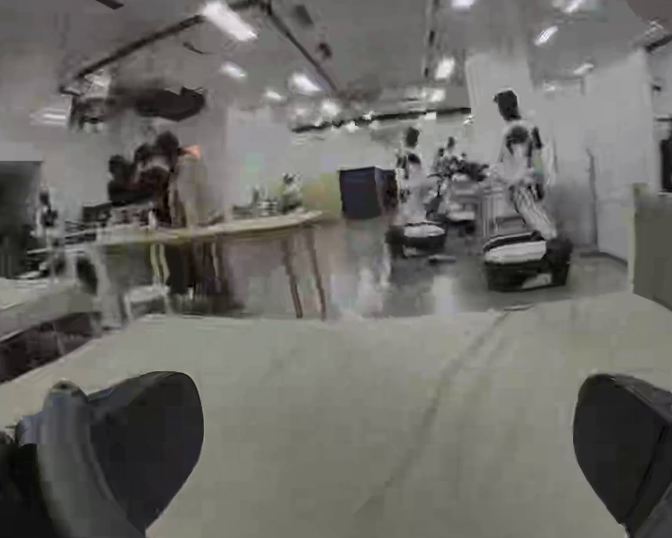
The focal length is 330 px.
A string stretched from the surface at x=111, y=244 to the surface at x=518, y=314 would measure 2722 millimeters.
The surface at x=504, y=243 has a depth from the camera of 2391 millimeters.
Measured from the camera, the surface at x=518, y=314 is 929 millimeters away.
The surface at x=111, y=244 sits 2286 millimeters from the camera.
